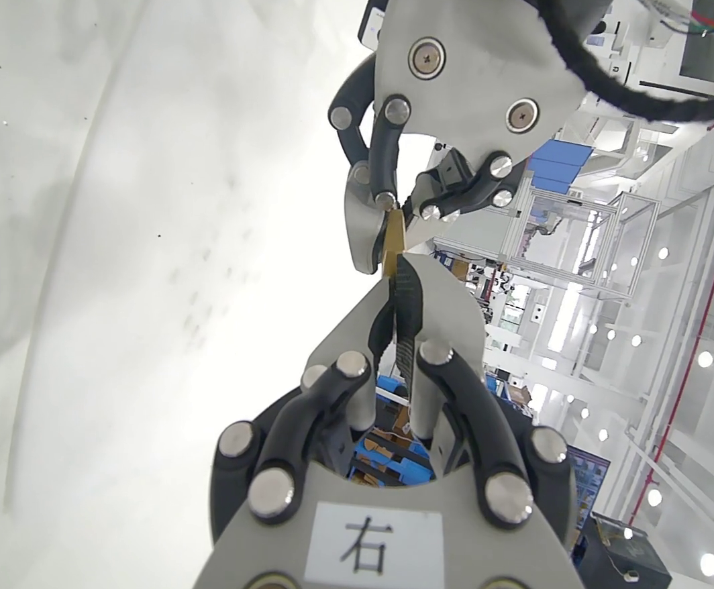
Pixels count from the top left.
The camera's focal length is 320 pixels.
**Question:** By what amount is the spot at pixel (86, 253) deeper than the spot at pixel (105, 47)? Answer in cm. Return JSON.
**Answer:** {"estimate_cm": 2.6}

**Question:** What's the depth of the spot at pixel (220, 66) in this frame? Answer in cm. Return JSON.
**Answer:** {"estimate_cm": 17.7}

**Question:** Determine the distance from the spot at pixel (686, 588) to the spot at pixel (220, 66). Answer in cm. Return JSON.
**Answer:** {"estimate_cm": 514.6}

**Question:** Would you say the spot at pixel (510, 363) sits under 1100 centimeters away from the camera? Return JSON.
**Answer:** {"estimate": true}

